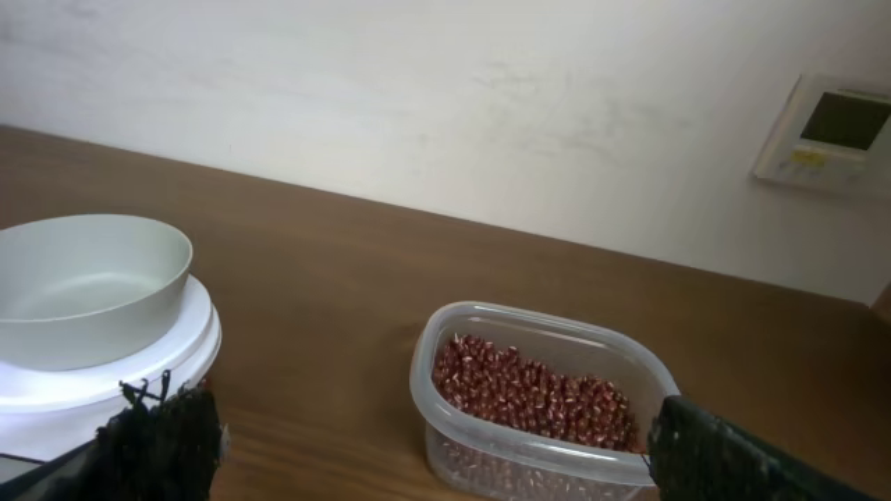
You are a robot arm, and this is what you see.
Question: tcp to the white bowl near 93,269 along the approach axis, how far
Answer in inches. Just the number.
Answer: 8.2

Question: What's the sideways correction so the jaws line up with the white bowl near 93,269 (inches)? Just the number. Positive means right.
Answer: -9.7

